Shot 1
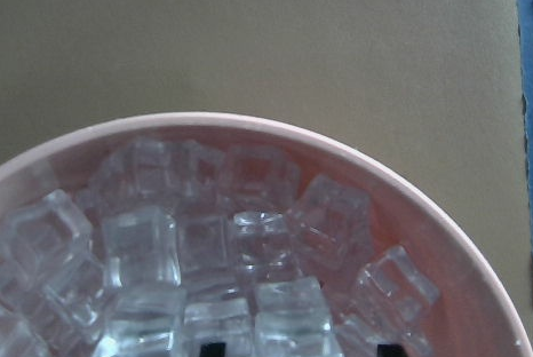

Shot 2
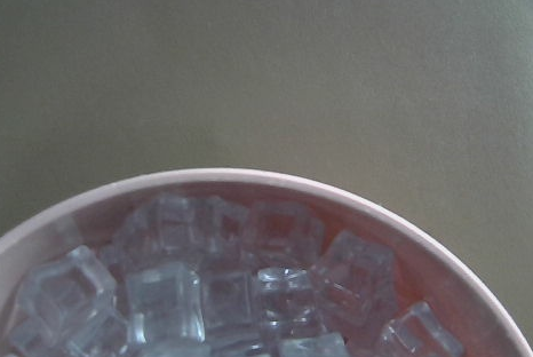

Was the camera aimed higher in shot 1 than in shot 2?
No.

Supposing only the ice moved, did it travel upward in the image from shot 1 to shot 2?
No.

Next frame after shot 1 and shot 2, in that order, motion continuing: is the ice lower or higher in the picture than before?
Lower.

